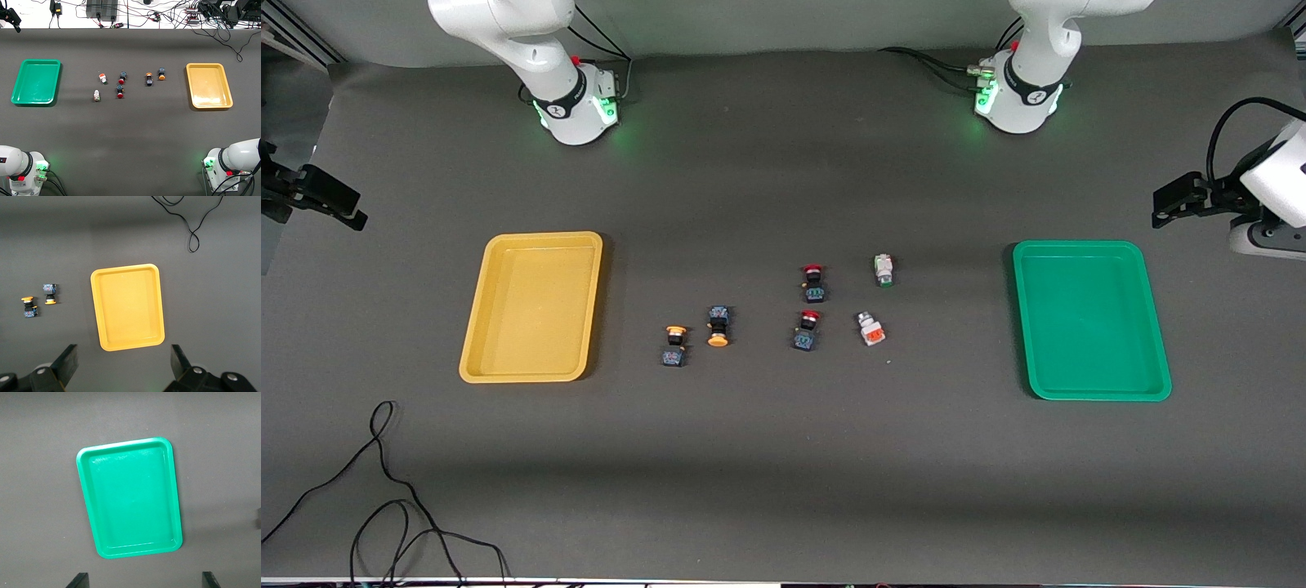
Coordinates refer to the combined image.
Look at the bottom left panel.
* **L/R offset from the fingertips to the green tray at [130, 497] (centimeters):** 7.4 to the left
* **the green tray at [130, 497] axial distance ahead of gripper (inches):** 16.4
